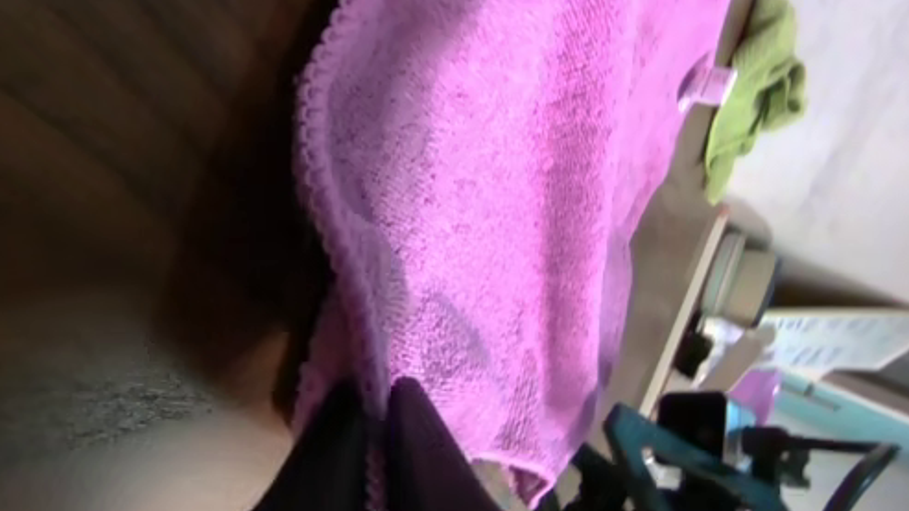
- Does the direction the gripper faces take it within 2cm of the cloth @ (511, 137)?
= nope
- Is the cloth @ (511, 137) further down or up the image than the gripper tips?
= up
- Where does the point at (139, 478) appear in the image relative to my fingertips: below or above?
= below
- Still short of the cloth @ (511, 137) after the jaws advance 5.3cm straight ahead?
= yep
